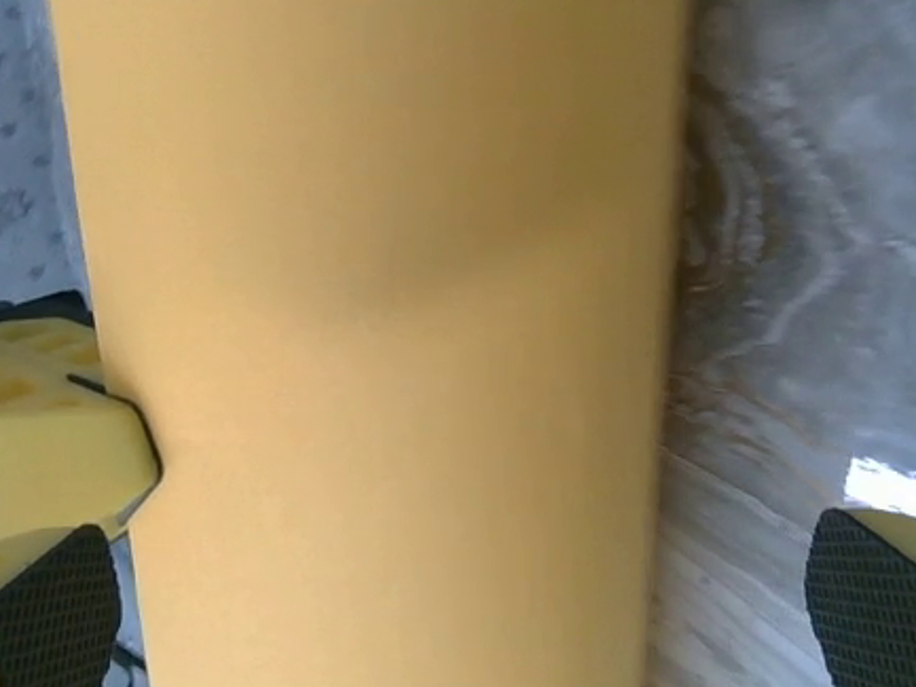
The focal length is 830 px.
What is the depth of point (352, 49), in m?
0.107
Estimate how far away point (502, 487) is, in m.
0.131
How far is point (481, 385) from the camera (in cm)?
12.4
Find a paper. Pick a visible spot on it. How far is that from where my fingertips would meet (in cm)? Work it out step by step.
Where the fingertips would meet: pixel (460, 556), depth: about 9.3 cm
Paper: pixel (375, 89), depth: about 10.9 cm
Forward = object depth - fingertip depth = 10.9 - 9.3 = 1.6 cm
Right of the fingertips: about -1.1 cm
Down from the fingertips: about -5.6 cm
Total distance = sqrt(forward^2 + right^2 + down^2) = sqrt(1.6^2 + (-1.1)^2 + (-5.6)^2) = 5.9 cm
